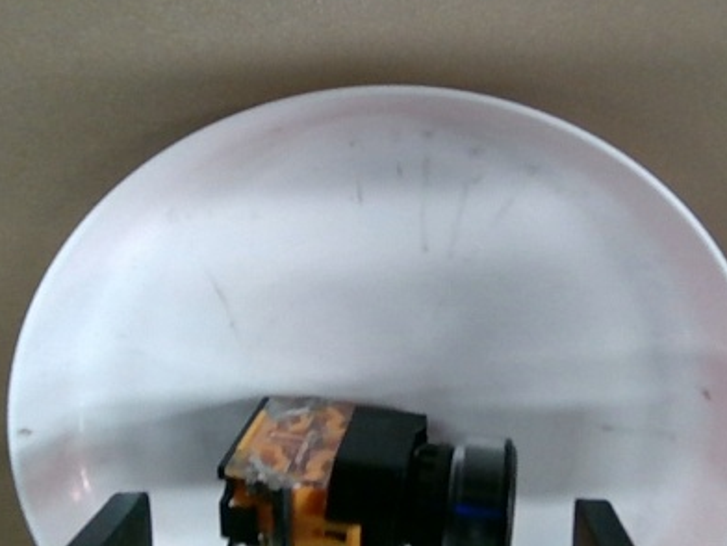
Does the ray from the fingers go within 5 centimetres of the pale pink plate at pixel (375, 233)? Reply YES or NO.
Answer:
NO.
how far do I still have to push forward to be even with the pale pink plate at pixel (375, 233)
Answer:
Around 1.9 centimetres to go.
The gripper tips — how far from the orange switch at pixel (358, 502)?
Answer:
The fingertips are 0.7 centimetres from the orange switch at pixel (358, 502).
